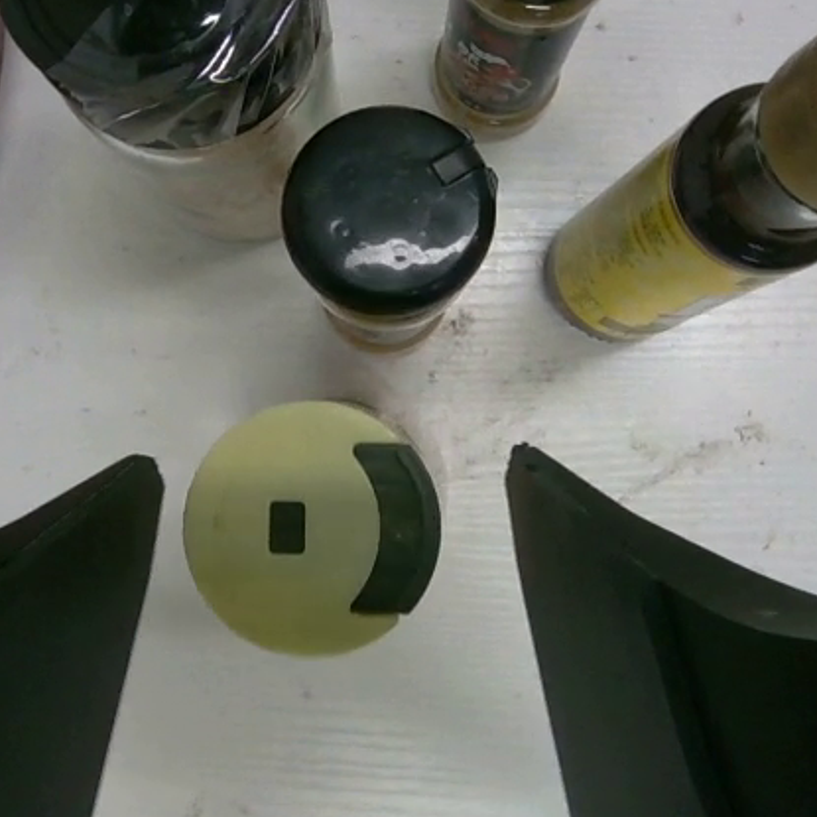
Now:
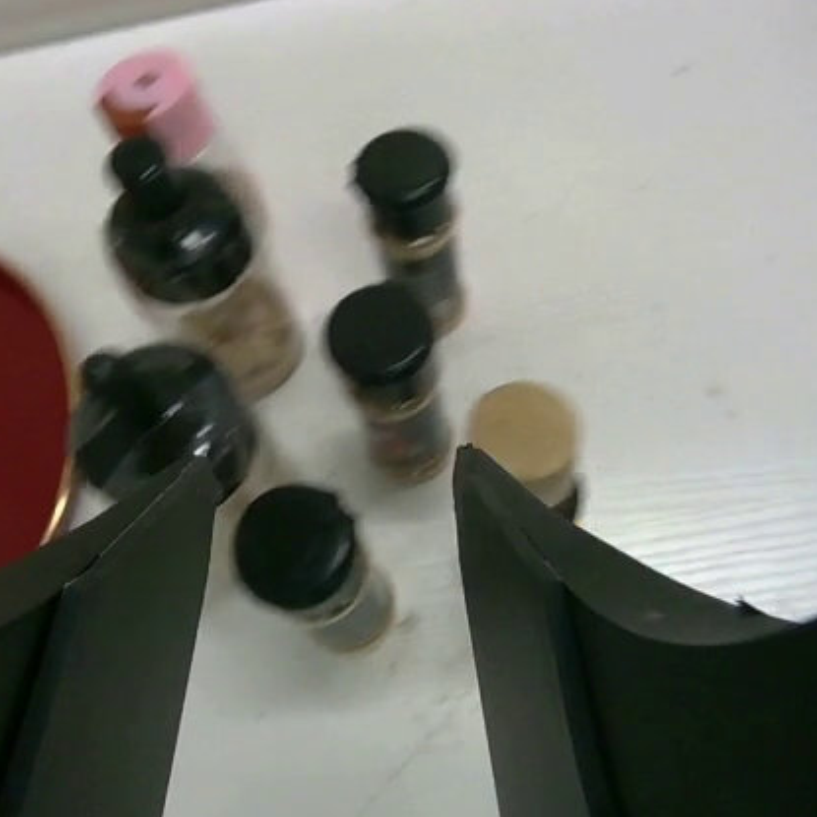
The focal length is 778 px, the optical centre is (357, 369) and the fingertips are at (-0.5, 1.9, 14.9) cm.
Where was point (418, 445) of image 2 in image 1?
[525, 84]
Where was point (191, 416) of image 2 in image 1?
out of view
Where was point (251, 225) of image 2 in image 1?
out of view
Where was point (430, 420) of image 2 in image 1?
[557, 50]
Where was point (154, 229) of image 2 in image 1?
out of view
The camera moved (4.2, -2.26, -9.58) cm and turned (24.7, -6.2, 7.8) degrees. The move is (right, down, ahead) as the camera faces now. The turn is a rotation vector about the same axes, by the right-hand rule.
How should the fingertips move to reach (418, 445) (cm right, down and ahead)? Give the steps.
Same point in image 1: (525, 84)
Lens distortion: small
Corrected for the turn = (525, 84) rotated by (-24.7, 6.2, -7.8) degrees = (586, 403)
Shift in x = 586 − 418 = 168 px
Pixels from centre = 586 − 357 = 229 px
Depth = (focal length × move right − pixels from centre × move ahead) / shift = (778 × 4.2 − 229 × (-9.58)) / 168 = (3267.6 − (-2193.82)) / 168 = 5461.42 / 168 = 32.5 cm
Right of the camera = (x − centre x) × depth / focal length = (418 − 357) × 32.5 / 778 = 2.5 cm
Down from the camera = (y − centre y) × depth / focal length = (445 − 369) × 32.5 / 778 = 3.2 cm
Offset = (right, down, depth) − fingertips = (2.5, 3.2, 32.5) − (-0.5, 1.9, 14.9) = (3.0, 1.3, 17.6) cm
Between the fingers? no
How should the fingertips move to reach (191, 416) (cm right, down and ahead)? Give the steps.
Same point in image 1: out of view, so can't triangulate
Depth ≈ 26.0 cm
Right of the camera = (x − centre x) × depth / focal length = (191 − 357) × 26.0 / 778 = -5.5 cm
Down from the camera = (y − centre y) × depth / focal length = (416 − 369) × 26.0 / 778 = 1.6 cm
Offset = (right, down, depth) − fingertips = (-5.5, 1.6, 26.0) − (-0.5, 1.9, 14.9) = (-5.0, -0.3, 11.1) cm
Between the fingers? no
